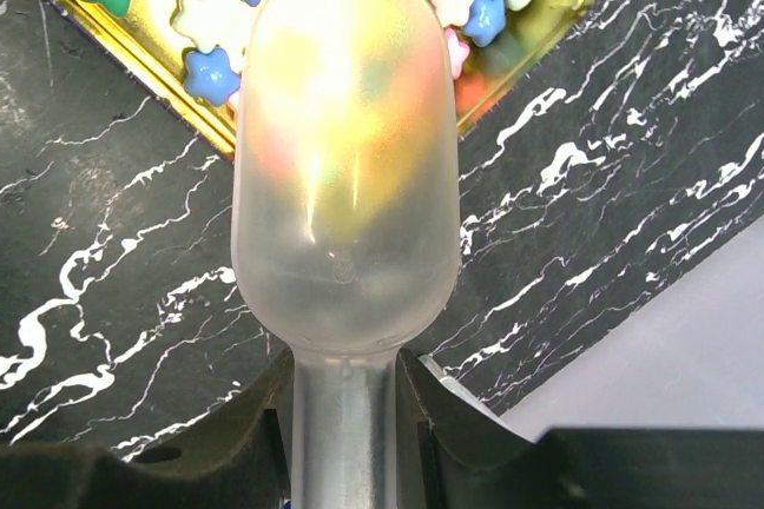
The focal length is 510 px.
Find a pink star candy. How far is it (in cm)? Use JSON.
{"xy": [461, 53], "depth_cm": 24.9}
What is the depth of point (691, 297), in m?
0.523
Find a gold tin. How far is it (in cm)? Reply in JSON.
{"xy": [138, 38], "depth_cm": 19.7}
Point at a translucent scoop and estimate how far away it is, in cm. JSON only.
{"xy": [347, 209], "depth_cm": 11.0}
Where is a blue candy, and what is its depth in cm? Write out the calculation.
Pixel: (211, 79)
Opposite edges: (212, 51), (212, 103)
Size in the image = 103 − 51 = 52 px
Real size ≈ 2.0 cm
Distance from the camera = focal length × real size ÷ size in the image = 510 × 2.0 ÷ 52 = 19.6 cm
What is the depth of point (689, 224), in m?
0.458
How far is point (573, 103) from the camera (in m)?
0.322
